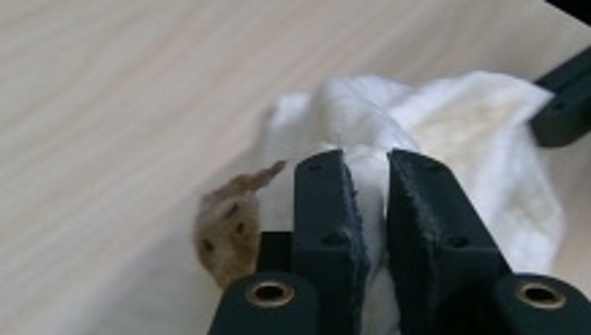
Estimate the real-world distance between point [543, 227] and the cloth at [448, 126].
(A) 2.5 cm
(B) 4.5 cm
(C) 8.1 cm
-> (B) 4.5 cm
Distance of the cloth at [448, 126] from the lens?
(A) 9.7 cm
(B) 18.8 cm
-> (B) 18.8 cm
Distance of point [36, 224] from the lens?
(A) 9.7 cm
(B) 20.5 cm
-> (B) 20.5 cm
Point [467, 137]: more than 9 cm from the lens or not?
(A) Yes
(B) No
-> (A) Yes
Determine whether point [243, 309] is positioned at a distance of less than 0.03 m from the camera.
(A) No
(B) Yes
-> (A) No
